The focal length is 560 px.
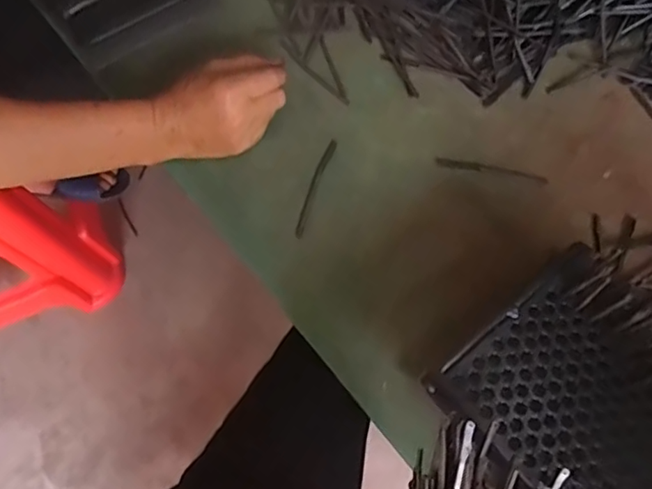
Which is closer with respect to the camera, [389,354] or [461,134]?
[389,354]

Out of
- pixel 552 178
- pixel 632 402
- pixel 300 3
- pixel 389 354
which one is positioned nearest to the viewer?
pixel 632 402

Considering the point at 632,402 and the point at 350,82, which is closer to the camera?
the point at 632,402

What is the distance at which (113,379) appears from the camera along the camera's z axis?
1.00 metres

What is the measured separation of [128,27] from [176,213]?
59.8 centimetres

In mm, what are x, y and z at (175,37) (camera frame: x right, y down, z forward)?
(-140, -193, 521)

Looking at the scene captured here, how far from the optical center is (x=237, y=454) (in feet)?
1.62

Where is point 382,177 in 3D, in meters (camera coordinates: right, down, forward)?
(0.049, -0.059, 0.486)

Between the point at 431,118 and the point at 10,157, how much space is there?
350mm

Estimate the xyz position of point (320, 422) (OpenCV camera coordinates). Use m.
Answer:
(-0.005, 0.161, 0.505)

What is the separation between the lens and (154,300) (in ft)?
3.44

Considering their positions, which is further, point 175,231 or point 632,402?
point 175,231

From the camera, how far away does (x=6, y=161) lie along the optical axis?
1.375 ft

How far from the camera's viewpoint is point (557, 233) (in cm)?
46.3

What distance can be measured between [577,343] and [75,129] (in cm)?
39.3

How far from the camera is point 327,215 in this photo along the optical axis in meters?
0.48

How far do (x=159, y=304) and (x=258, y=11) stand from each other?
654 millimetres

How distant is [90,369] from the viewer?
1004 millimetres

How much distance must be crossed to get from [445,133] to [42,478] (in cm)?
90.3

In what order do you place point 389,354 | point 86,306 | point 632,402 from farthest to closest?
point 86,306 → point 389,354 → point 632,402

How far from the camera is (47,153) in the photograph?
42.9 centimetres

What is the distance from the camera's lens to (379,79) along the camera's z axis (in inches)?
20.52

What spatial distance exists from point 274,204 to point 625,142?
0.32m
